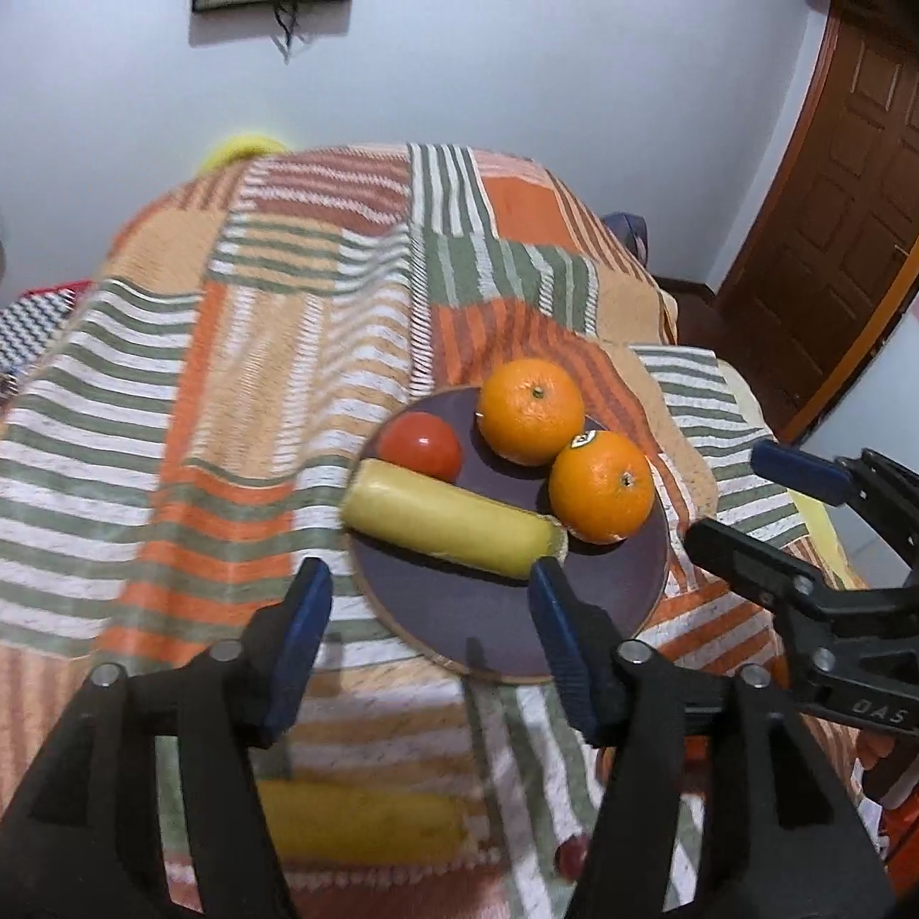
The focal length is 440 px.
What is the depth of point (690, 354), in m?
0.387
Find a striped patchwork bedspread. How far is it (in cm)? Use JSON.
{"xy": [150, 493], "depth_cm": 22.7}
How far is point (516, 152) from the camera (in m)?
1.116
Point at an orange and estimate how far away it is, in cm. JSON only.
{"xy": [531, 406], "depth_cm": 24.1}
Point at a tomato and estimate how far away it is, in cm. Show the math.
Location: (417, 442)
Opposite edges: (383, 429), (461, 456)
Span in pixels = sqrt((461 - 383)^2 + (456 - 429)^2) = 83 px
Physical span: about 4.4 cm
Distance = focal length * physical span / span in pixels = 440 * 4.4 / 83 = 23.3 cm
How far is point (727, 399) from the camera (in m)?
0.368
